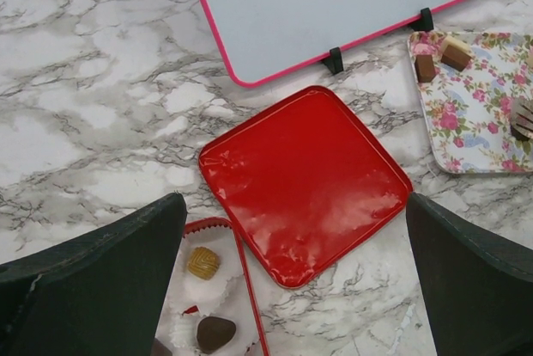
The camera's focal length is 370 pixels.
Question: What would you say the width of the red lid near x=310, y=186 is?
A) 19.0 centimetres
B) 29.2 centimetres
Answer: A

Question: Range to the red lid near x=310, y=186?
A) 80.7 centimetres
B) 21.1 centimetres
C) 41.3 centimetres
Answer: C

Question: Compute the depth of the flower-patterned tray near x=467, y=97 in camera coordinates.
A) 10.7 centimetres
B) 48.7 centimetres
C) 22.9 centimetres
D) 5.0 centimetres
Answer: B

Question: Q: distance between the red lid near x=310, y=186 and the flower-patterned tray near x=467, y=97?
A) 51.9 centimetres
B) 11.6 centimetres
C) 5.4 centimetres
D) 24.5 centimetres
Answer: D

